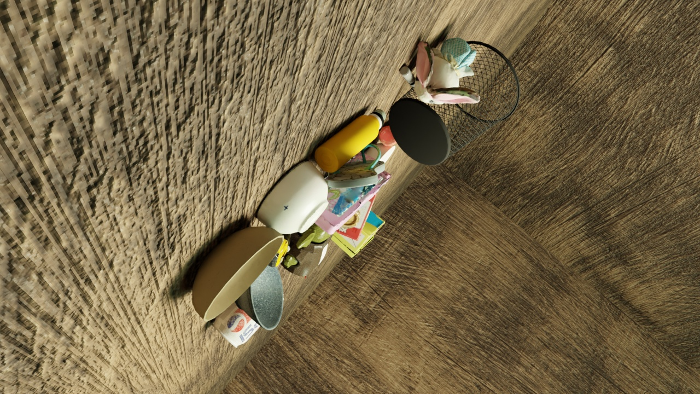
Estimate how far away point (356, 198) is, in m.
0.897
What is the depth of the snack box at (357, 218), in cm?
116.0
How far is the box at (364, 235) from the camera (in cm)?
139.2
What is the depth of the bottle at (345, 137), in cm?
76.5
